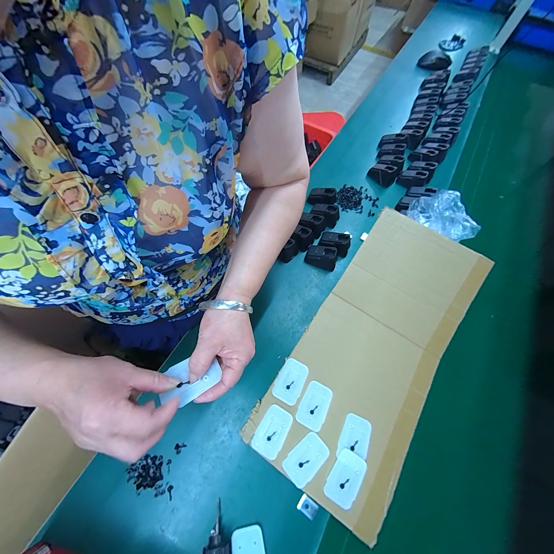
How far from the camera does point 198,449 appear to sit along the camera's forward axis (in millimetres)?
377

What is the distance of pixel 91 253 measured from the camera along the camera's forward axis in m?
0.192

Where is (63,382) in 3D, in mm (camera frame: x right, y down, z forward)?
(-187, 92, 205)

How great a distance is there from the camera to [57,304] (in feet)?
0.713

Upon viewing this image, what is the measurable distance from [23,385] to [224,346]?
16.9cm

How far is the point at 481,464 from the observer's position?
0.477m

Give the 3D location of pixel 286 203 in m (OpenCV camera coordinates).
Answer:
(0.013, -0.096, 0.308)

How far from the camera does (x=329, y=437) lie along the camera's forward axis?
37.8cm

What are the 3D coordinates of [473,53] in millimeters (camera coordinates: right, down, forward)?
(742, -845, 889)

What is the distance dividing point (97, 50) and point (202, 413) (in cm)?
44.7

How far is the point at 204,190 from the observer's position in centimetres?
20.9

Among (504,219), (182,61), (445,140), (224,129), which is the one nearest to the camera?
(182,61)

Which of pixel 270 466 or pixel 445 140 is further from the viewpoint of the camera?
pixel 445 140

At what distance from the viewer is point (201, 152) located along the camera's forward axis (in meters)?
0.186

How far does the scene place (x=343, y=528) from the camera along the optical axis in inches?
13.40

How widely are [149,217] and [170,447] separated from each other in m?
0.376

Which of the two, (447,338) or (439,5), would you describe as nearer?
(447,338)

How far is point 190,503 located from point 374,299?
45.5 cm

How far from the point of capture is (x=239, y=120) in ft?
0.628

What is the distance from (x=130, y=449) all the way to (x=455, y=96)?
115.2 cm

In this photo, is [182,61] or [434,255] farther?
[434,255]

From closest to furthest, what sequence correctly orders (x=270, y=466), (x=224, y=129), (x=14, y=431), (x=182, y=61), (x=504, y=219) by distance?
(x=182, y=61) → (x=224, y=129) → (x=270, y=466) → (x=14, y=431) → (x=504, y=219)

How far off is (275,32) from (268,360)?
0.426m
